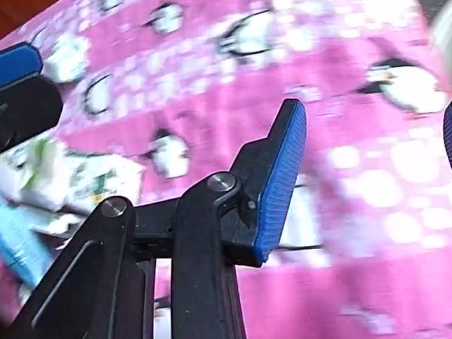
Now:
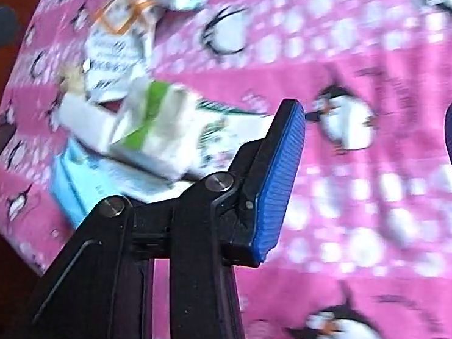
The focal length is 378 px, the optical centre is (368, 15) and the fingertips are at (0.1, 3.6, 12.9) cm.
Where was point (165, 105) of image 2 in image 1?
[45, 155]
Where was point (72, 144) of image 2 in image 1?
out of view
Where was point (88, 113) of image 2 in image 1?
[6, 172]
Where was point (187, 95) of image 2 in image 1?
[57, 145]
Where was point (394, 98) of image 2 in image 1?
[198, 133]
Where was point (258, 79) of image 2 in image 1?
[116, 131]
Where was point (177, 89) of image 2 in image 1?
[51, 142]
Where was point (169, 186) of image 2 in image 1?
[55, 217]
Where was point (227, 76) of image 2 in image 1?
[98, 131]
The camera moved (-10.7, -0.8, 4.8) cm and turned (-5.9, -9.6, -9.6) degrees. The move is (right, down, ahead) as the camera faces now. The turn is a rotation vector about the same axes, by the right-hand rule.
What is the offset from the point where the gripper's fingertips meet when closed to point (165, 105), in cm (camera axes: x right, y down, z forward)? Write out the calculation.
Same point in image 1: (45, 155)
Lens distortion: too large to triangulate
Estimated depth ~ 20.1 cm
Right of the camera ~ -12.4 cm
Down from the camera ~ 5.4 cm
Offset = (right, down, depth) - fingertips = (-12.4, 5.4, 20.1) - (0.1, 3.6, 12.9) = (-12.5, 1.8, 7.2) cm
Would closing now pinch that exact spot? no
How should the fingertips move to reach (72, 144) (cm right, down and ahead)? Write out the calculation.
Same point in image 1: out of view, so can't triangulate
Estimated depth ~ 21.1 cm
Right of the camera ~ -22.7 cm
Down from the camera ~ 9.9 cm
Offset = (right, down, depth) - fingertips = (-22.7, 9.9, 21.1) - (0.1, 3.6, 12.9) = (-22.8, 6.3, 8.2) cm
Would closing now pinch that exact spot? no
